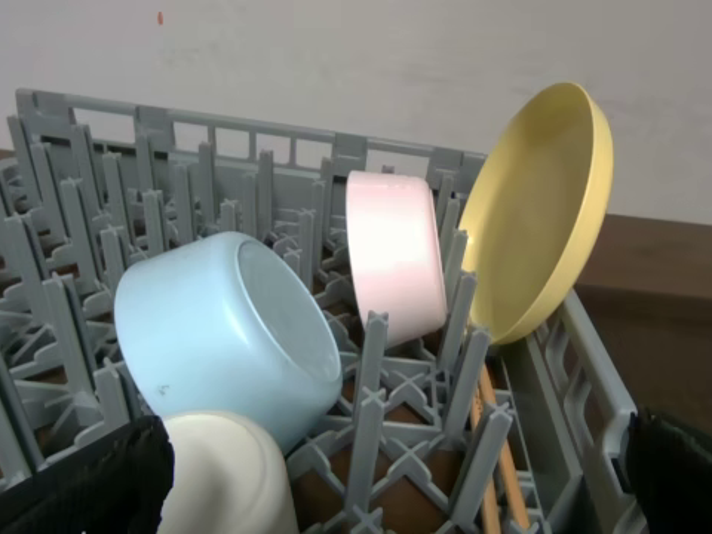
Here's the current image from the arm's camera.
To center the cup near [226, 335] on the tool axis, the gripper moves 0.064 m left and 0.034 m down.
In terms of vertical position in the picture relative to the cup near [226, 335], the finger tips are further down.
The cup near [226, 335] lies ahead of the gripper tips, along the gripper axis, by 0.085 m.
